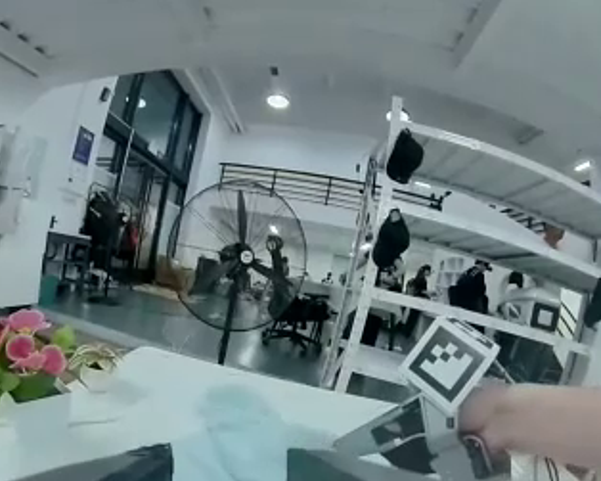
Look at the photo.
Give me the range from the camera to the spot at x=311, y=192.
25.1 ft
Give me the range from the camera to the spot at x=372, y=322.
9.9 ft
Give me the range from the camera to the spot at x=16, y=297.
5.9 ft
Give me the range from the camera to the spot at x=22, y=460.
0.5 ft
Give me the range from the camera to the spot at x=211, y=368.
1.9 ft
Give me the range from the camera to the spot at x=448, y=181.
6.6 ft
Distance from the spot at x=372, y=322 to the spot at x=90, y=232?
12.1 ft
